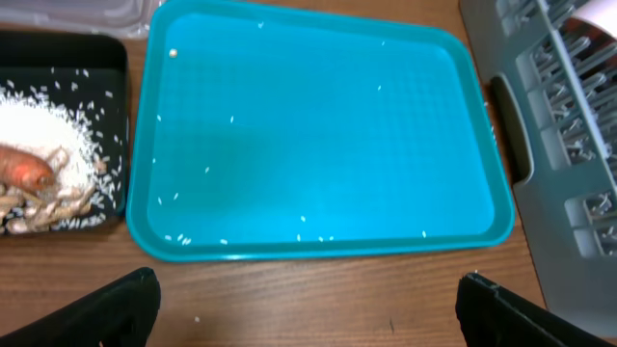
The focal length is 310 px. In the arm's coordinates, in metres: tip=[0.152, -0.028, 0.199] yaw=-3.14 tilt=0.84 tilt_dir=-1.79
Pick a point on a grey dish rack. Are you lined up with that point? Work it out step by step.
Grey dish rack: at (551, 80)
Going straight down, the gripper lands at: (253, 288)
Error right in the image ≈ 0.317 m
Error up in the image ≈ 0.228 m
Image right, in the arm's axes = (cos(yaw), sin(yaw)) = (cos(-3.14), sin(-3.14)) = (-1.000, -0.002)
Image up, in the arm's axes = (-sin(yaw), cos(yaw)) = (0.002, -1.000)
Move = error right · image right + error up · image up = 0.317 · (-1.000, -0.002) + 0.228 · (0.002, -1.000) = (-0.317, -0.229) m
Goal = tip + move = (0.152, -0.028) + (-0.317, -0.229) = (-0.165, -0.257) m
Length of the move = √((-0.317)² + (-0.229)²) = 0.391 m
Lined up (within 0.02 m)? 0.391 ≥ 0.02, so no
